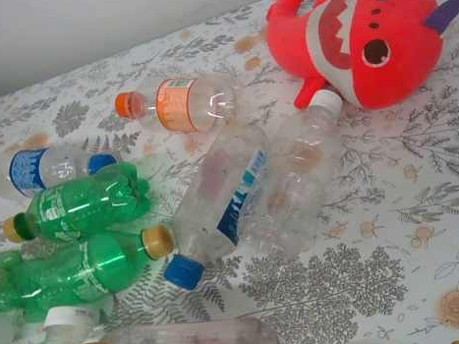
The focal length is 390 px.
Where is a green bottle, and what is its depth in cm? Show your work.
Location: (77, 208)
Endpoints: (5, 233), (147, 183)
Apparent span = sqrt((147 - 5)^2 + (233 - 183)^2) = 151 px
Physical span ≈ 16.0 cm
Depth = focal length * physical span / apparent span = 390 * 16.0 / 151 = 41.3 cm
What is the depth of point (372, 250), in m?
0.336
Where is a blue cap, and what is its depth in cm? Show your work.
Location: (184, 272)
Endpoints: (169, 265), (199, 280)
Apparent span = sqrt((199 - 169)^2 + (280 - 265)^2) = 34 px
Physical span ≈ 2.9 cm
Depth = focal length * physical span / apparent span = 390 * 2.9 / 34 = 33.3 cm
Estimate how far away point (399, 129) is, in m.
0.381
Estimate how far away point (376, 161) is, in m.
0.372
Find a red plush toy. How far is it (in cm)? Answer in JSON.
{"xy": [370, 41], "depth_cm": 33.1}
